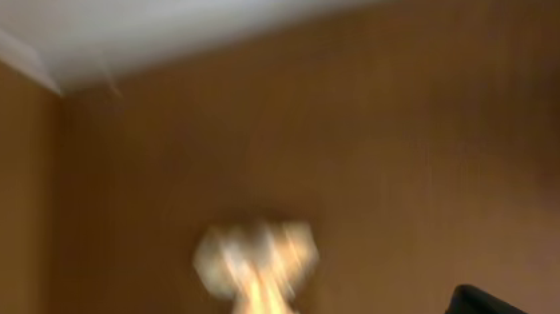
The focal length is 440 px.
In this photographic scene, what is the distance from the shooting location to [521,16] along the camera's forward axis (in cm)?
47.8

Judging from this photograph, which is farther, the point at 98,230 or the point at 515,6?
the point at 98,230

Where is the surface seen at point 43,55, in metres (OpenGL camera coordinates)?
(-0.349, 0.150, -0.605)

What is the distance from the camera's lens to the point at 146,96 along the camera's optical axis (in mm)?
573

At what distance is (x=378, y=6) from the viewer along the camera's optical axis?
20.50 inches

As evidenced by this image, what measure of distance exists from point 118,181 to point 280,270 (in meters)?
0.253

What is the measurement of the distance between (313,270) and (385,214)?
9.6 cm

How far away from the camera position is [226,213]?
0.506 meters

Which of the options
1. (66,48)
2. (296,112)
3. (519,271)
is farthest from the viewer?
(66,48)

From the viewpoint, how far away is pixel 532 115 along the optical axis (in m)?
0.453

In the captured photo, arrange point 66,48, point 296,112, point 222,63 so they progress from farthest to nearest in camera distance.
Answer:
point 66,48, point 222,63, point 296,112

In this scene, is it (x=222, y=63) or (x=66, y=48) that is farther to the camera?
(x=66, y=48)

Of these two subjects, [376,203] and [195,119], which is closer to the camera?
[376,203]

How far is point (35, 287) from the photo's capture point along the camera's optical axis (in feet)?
1.778

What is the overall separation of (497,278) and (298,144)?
0.235 m

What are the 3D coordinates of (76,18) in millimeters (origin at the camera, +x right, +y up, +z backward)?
(-263, 181, -536)

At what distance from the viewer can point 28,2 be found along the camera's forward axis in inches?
19.44

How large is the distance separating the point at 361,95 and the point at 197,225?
0.794ft

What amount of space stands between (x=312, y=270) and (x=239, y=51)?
11.13 inches

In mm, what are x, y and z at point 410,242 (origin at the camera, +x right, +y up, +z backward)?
(130, -86, -451)

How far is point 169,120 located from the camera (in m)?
0.555

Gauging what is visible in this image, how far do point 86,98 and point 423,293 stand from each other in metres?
0.497

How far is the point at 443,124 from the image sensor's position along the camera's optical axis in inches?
18.57
